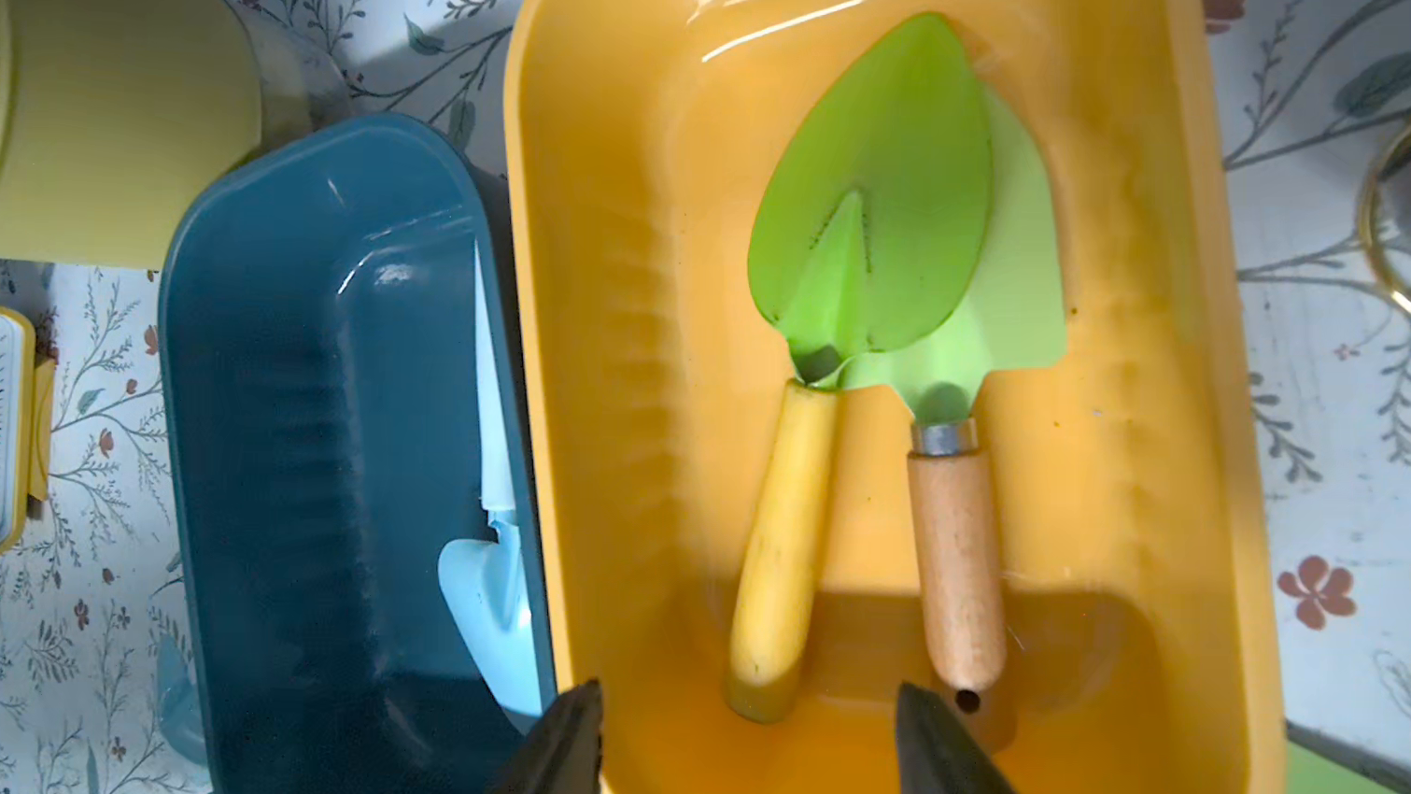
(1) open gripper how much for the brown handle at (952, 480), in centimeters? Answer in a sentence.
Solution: The width of the brown handle at (952, 480) is 2.2 cm.
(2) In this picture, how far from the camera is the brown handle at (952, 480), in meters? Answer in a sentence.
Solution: The estimated depth of the brown handle at (952, 480) from the camera is 0.173 m.
